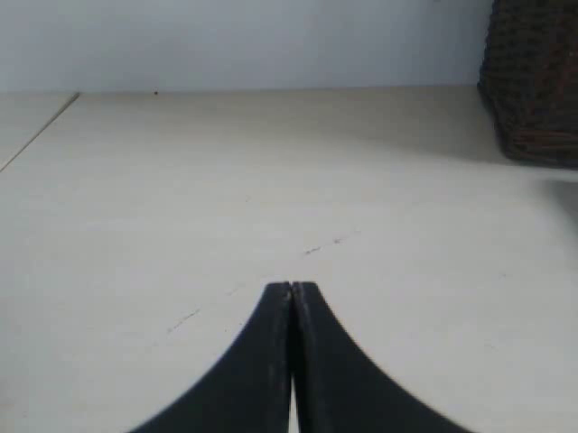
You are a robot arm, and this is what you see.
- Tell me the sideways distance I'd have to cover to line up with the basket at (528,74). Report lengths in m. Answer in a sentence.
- The lateral move that lines the hand up with the basket at (528,74) is 0.239 m to the right.
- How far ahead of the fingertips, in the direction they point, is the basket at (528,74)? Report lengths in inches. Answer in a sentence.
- Measured along the approach axis, the fingertips are short of the basket at (528,74) by 14.2 in.
